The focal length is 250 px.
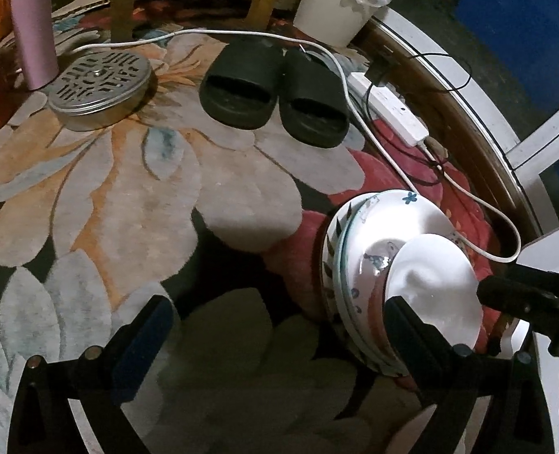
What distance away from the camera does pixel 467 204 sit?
0.42 metres

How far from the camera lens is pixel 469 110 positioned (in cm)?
43.4

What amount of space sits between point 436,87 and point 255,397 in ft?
2.25

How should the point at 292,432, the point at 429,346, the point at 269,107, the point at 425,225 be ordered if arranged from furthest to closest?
the point at 269,107 → the point at 425,225 → the point at 292,432 → the point at 429,346

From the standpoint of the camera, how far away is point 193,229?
8.58 inches

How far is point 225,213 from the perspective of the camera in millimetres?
235

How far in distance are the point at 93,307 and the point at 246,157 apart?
215mm

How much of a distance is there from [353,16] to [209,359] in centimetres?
69.1

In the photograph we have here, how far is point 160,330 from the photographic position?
0.315 feet

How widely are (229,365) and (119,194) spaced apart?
182 millimetres

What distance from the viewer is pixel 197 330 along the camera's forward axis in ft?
0.60

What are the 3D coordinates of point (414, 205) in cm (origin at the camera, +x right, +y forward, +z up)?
(15.1, 25.5, 2.4)

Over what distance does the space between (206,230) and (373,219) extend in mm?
161

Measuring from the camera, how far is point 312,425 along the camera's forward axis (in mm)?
176

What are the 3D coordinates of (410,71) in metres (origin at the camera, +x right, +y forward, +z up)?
(0.332, 0.493, 0.395)

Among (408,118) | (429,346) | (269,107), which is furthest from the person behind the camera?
(408,118)

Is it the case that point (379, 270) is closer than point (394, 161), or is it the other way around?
point (379, 270)

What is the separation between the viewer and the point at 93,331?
151mm

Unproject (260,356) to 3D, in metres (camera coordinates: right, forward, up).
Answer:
(-0.016, 0.192, -0.108)

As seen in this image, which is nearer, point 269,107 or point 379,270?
point 379,270

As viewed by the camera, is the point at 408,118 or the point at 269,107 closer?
the point at 269,107

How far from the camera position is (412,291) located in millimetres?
191

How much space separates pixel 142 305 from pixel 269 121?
25.7cm
